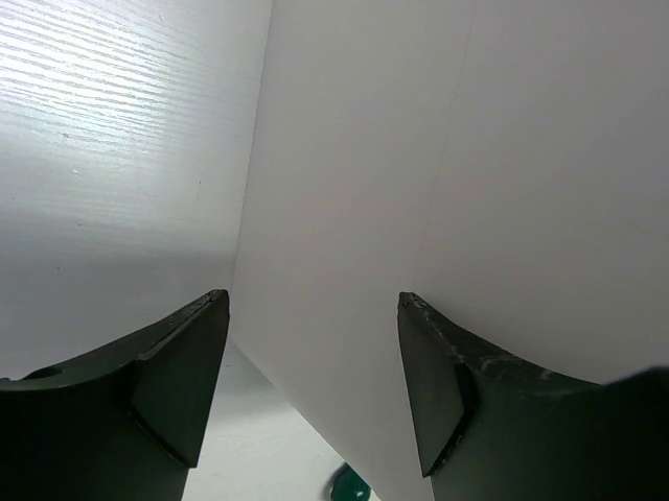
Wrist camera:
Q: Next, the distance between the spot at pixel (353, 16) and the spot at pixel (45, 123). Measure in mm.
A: 156
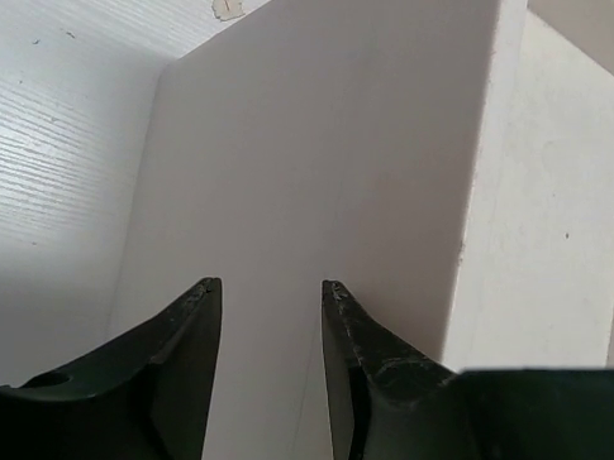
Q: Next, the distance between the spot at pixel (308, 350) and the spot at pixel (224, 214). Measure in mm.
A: 86
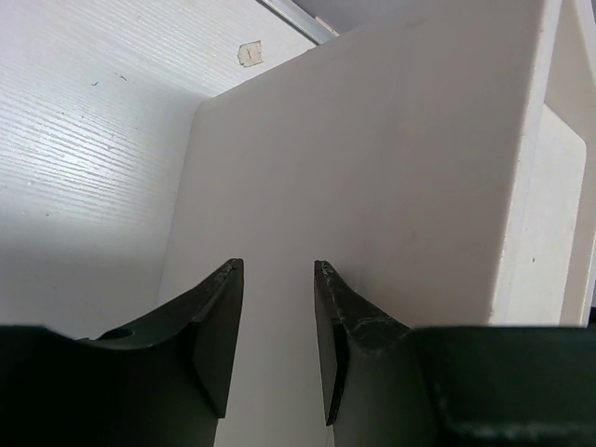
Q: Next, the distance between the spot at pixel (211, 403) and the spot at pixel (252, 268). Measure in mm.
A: 103
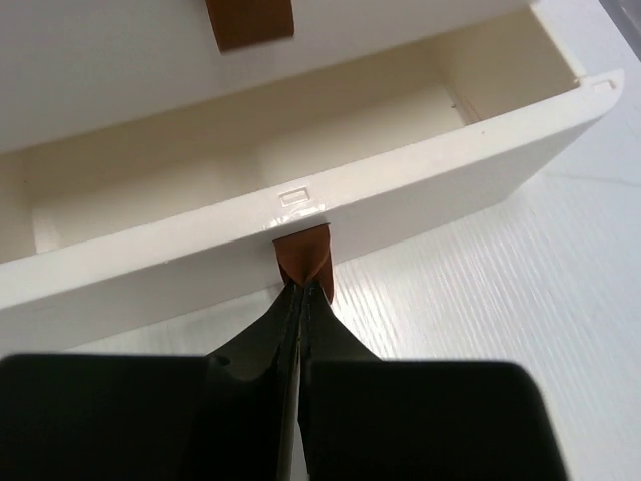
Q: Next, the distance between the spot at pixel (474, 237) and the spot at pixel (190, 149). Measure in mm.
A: 156
